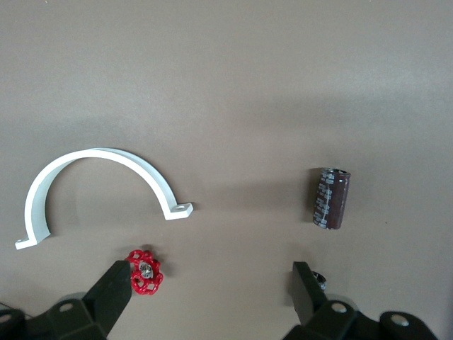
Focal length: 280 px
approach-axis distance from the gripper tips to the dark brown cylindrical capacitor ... 0.121 m
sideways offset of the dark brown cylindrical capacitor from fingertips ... 0.118 m to the right
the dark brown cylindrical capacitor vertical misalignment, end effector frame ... 0.044 m up
